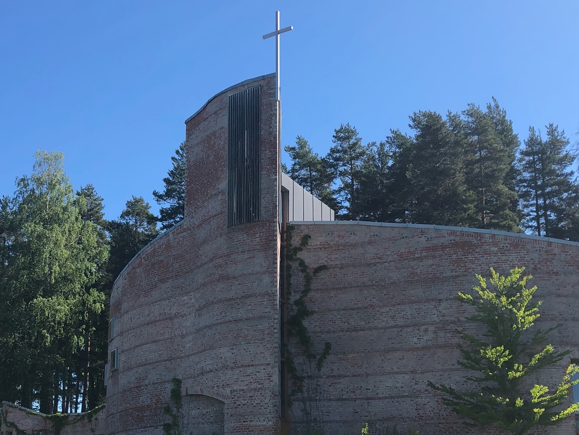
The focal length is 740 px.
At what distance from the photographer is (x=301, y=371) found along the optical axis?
975 inches

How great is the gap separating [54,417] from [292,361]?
20.7 metres

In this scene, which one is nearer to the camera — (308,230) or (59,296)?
(308,230)

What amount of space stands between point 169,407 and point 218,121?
10.8m

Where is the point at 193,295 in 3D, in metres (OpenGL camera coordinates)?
(-3.62, -2.92, -27.70)

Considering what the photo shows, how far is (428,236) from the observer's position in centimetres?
2485

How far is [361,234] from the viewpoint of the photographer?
1017 inches

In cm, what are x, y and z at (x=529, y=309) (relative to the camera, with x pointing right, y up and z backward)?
(713, -276, -2256)

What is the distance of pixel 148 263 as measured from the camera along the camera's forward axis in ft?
101

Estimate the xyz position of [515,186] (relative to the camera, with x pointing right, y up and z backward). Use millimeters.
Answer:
(16460, 2196, -55563)

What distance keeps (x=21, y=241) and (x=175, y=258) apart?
23.1 metres

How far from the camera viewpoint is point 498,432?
74.4ft

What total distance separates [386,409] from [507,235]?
6.83m

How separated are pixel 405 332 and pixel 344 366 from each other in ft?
7.52

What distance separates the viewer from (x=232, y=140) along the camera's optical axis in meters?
27.0

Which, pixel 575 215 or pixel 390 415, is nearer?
pixel 390 415

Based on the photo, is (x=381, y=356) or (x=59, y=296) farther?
(x=59, y=296)

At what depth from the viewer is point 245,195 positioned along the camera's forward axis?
26.0 m

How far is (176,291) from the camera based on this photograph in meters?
28.8

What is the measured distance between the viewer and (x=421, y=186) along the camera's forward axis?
159 feet

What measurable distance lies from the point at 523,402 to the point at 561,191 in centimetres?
3549
